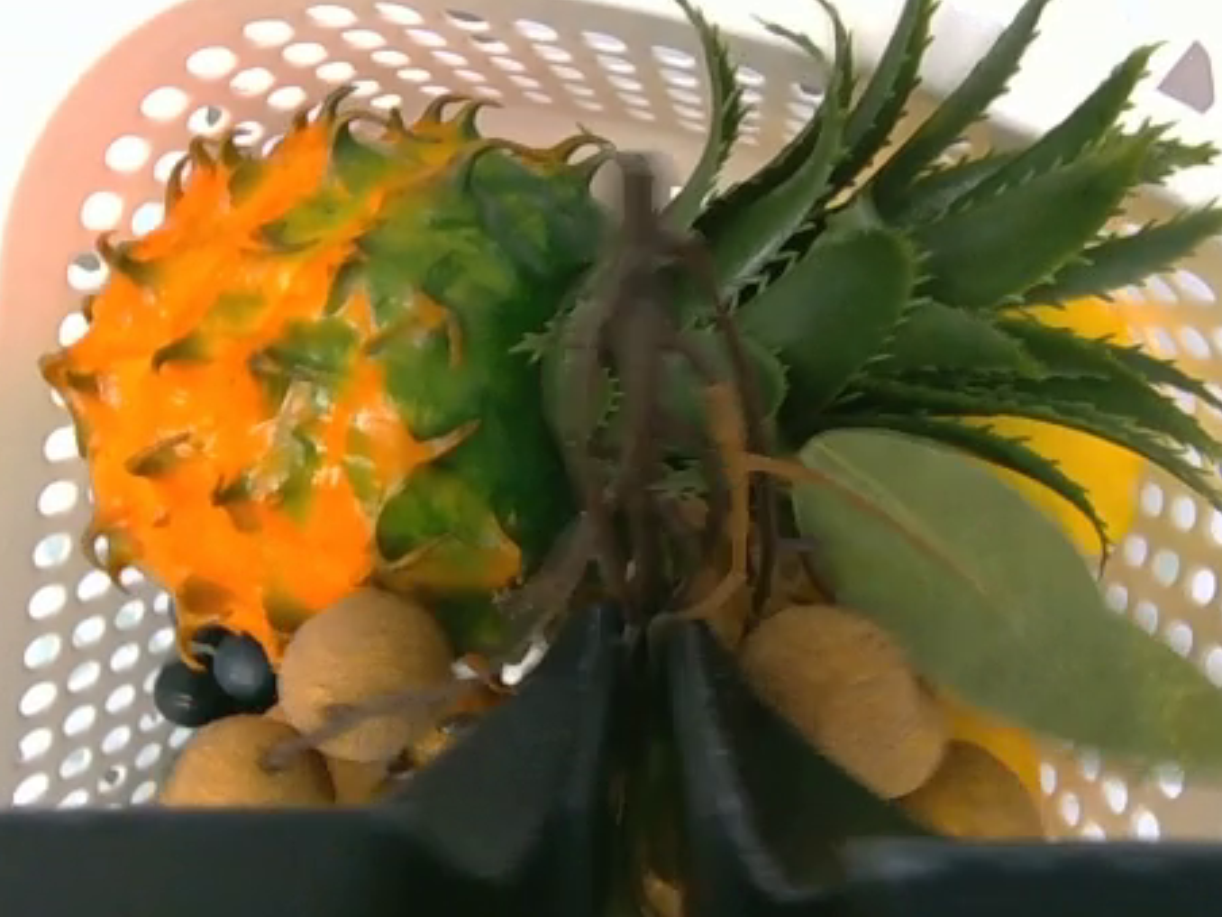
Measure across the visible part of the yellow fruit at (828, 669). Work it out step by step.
Real size ≈ 2.7 cm
Endpoints: (771, 617), (933, 764)
Size in pixels = √((933 − 771)² + (764 − 617)²) = 219 px
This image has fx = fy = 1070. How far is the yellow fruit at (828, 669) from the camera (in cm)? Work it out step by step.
Depth = focal length × real size / size in pixels = 1070 × 2.7 / 219 = 13.2 cm
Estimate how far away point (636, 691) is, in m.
0.12
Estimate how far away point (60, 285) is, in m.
0.18
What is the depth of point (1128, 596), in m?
0.22
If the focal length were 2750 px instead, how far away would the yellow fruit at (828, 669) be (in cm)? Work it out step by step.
Depth = focal length × real size / size in pixels = 2750 × 2.7 / 219 = 33.9 cm
